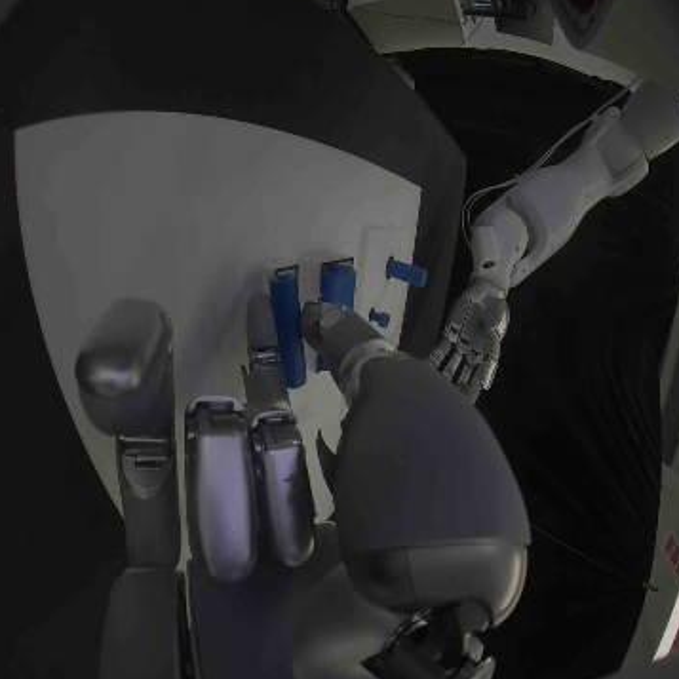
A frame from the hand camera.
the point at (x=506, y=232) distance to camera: 344 mm.
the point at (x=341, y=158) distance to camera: 185 mm.
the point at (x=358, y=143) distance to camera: 197 mm.
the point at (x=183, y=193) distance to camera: 98 mm.
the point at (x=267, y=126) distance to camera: 127 mm.
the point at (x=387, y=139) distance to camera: 232 mm.
